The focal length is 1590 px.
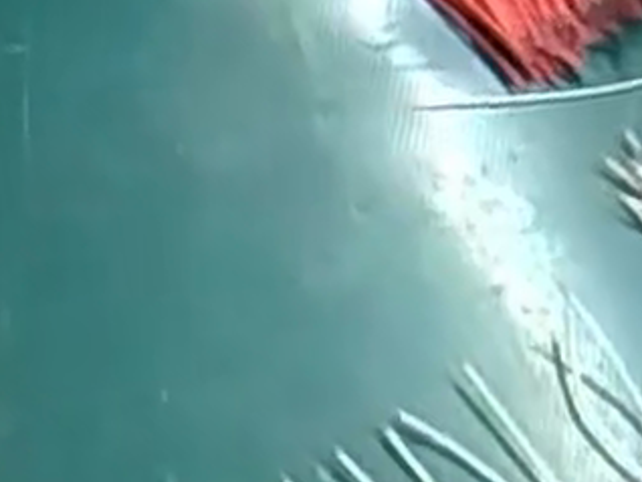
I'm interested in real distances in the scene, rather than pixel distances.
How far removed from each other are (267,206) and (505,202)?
0.051m

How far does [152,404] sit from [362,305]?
49 mm

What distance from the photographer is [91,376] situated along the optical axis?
31.8 centimetres

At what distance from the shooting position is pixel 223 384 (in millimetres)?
316

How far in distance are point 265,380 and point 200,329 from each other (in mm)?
18

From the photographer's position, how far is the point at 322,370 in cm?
31.8

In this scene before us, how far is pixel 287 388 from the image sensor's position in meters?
0.316

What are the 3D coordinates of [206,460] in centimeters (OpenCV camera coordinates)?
(-2.2, 4.2, 30.5)

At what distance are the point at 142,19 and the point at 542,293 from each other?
113mm

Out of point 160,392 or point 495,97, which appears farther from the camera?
point 495,97

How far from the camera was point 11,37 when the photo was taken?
0.360m

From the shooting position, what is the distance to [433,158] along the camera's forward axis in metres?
0.348

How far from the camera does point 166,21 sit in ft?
1.208

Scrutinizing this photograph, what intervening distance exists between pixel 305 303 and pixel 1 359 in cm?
6.3

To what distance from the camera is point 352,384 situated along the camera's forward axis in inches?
12.44

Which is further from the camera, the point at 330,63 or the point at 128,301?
the point at 330,63

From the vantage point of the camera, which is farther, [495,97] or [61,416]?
[495,97]

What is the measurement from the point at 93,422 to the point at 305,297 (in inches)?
2.03

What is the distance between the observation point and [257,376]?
0.317 m

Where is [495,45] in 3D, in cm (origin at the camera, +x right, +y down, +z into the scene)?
(4.0, -4.5, 36.2)

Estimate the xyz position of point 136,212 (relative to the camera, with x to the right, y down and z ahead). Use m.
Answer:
(-0.040, -0.006, 0.340)
